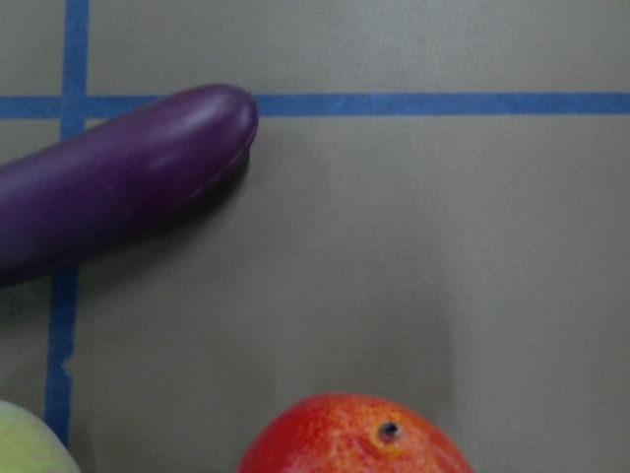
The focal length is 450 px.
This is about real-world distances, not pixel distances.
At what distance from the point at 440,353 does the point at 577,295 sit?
62 millimetres

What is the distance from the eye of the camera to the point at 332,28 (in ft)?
0.64

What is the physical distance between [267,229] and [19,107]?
0.374ft

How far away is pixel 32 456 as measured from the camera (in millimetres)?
137

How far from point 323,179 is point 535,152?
0.09 metres

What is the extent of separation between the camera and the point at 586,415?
18.0 centimetres

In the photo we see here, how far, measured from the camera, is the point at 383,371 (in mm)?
179

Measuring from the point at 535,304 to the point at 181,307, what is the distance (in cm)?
14.3

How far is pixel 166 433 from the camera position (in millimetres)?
173

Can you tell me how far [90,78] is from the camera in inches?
7.43

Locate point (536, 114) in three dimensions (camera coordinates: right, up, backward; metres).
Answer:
(0.095, 0.051, -0.194)

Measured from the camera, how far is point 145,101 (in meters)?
0.19

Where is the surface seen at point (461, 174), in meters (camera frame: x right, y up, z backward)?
(0.061, 0.025, -0.190)

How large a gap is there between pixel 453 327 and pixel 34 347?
16.4 centimetres

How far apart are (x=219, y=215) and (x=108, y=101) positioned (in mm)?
67

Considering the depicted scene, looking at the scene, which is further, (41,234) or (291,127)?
(291,127)

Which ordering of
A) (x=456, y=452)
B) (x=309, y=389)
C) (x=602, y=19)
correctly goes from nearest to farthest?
(x=456, y=452) → (x=309, y=389) → (x=602, y=19)

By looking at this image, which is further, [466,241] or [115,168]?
[466,241]

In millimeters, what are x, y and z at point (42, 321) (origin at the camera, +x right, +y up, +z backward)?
(-106, -34, -176)

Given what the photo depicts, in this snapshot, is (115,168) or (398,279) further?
(398,279)

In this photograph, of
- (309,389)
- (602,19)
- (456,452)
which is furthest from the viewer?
(602,19)

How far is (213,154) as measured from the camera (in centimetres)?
15.8

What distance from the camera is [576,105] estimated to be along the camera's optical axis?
195 mm
